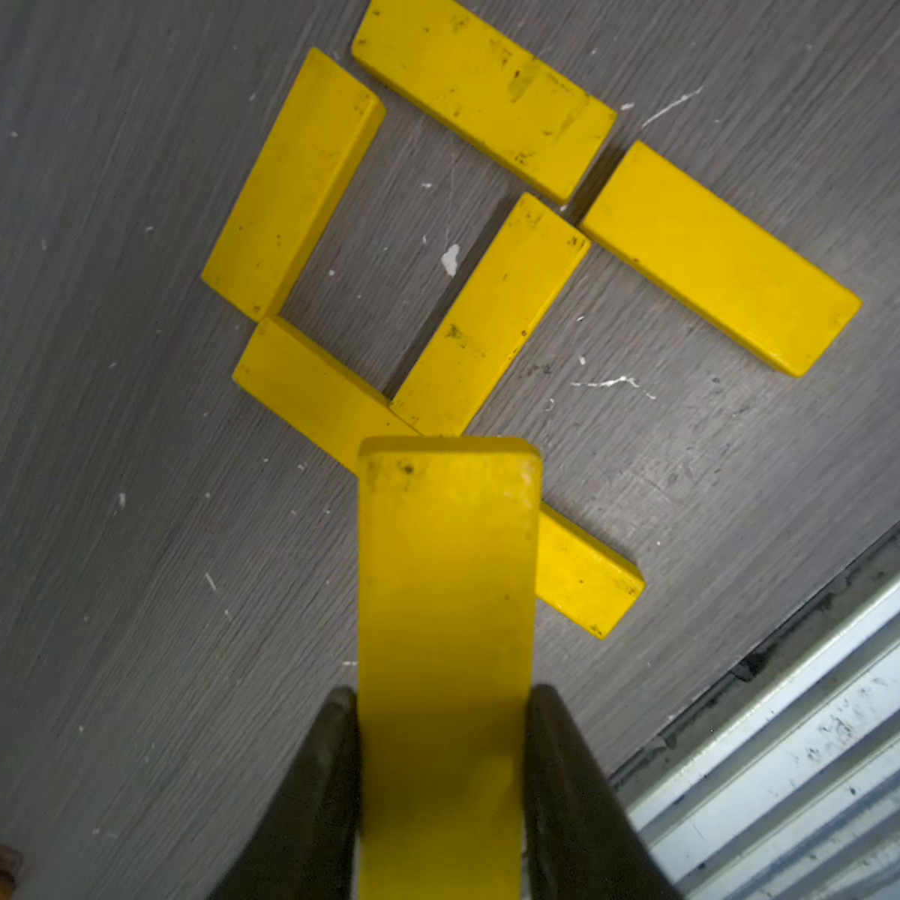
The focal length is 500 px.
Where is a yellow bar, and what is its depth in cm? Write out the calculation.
Position in the image: (332, 114)
Opposite edges: (253, 168), (334, 208)
Size in pixels = √((334 - 253)² + (208 - 168)²) = 90 px
Real size ≈ 3.3 cm
Distance from the camera = focal length × real size / size in pixels = 500 × 3.3 / 90 = 18.3 cm
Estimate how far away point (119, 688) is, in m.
0.272
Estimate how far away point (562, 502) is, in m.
0.209
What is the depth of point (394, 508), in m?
0.075
